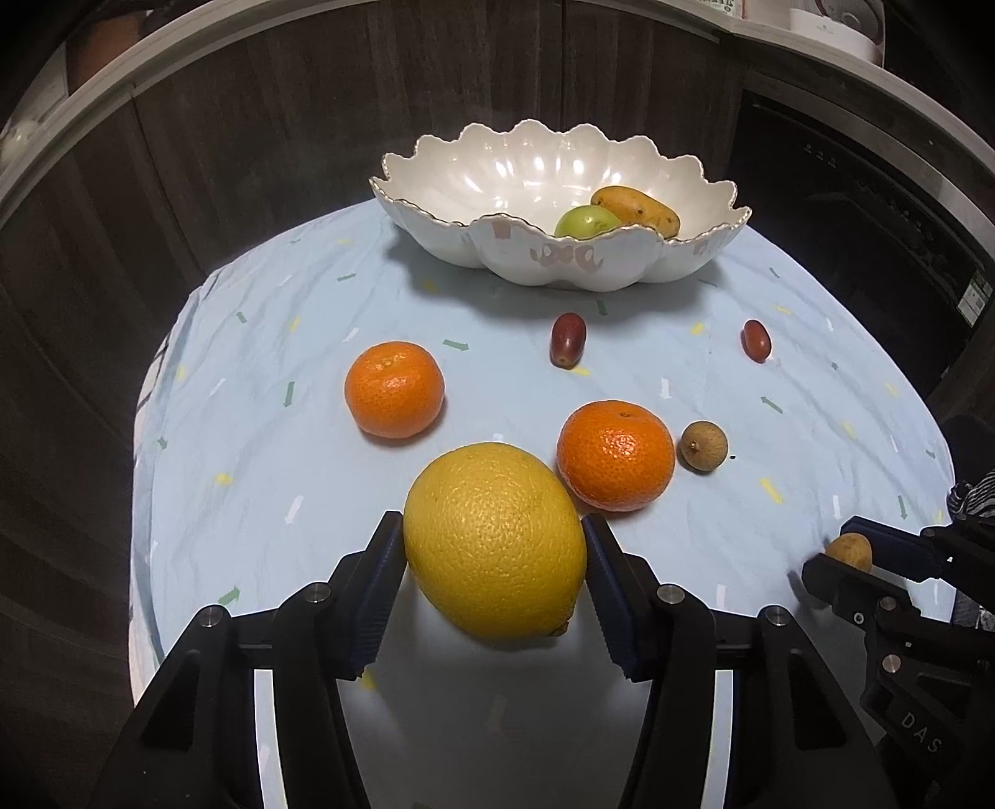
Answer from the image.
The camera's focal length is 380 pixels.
If someone looked at this image through the back of the sheet, on which side of the small tan fruit at (703,445) would they see the big yellow citrus fruit at (495,549), left or right?
right
Suppose someone mistakenly exchanged the positions of the small tan fruit at (703,445) and the big yellow citrus fruit at (495,549). Would the big yellow citrus fruit at (495,549) end up on the left or right of the small tan fruit at (703,445) from this camera's view?
right
Once the picture is rotated 180 degrees, which would have the smaller top-origin y pixel value, the green apple or the big yellow citrus fruit at (495,549)?
the big yellow citrus fruit
